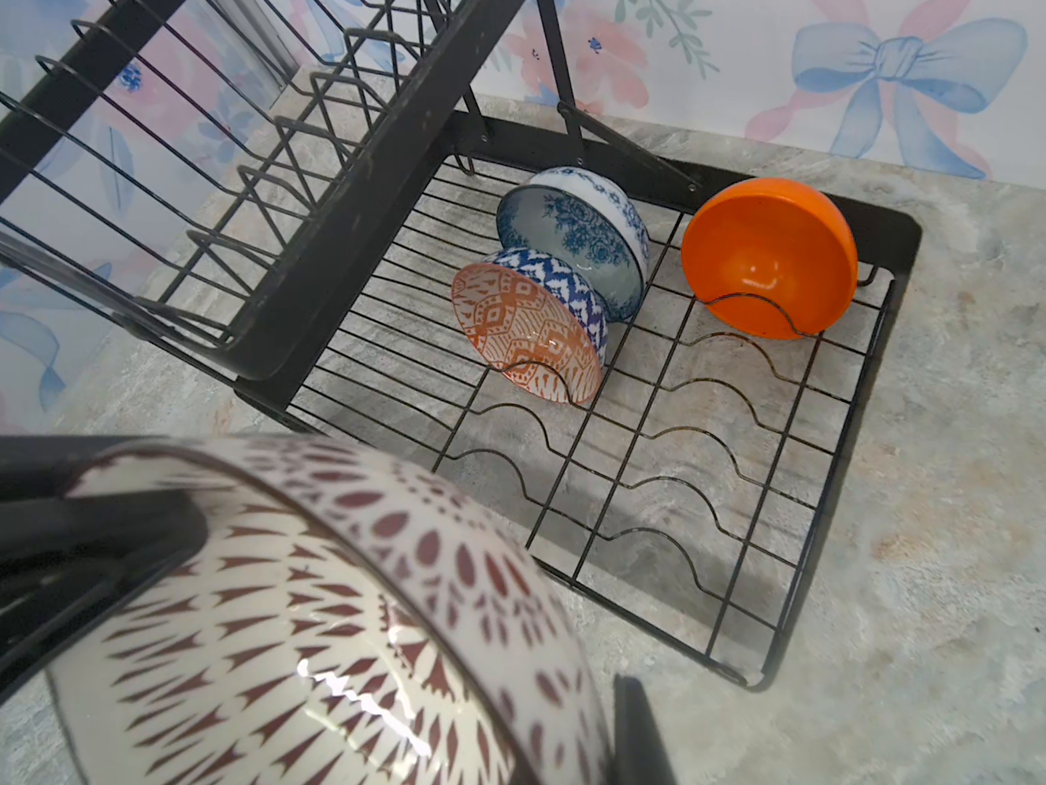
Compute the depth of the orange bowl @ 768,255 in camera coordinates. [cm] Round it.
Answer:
Around 36 centimeters.
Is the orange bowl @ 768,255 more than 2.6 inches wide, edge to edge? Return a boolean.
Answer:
true
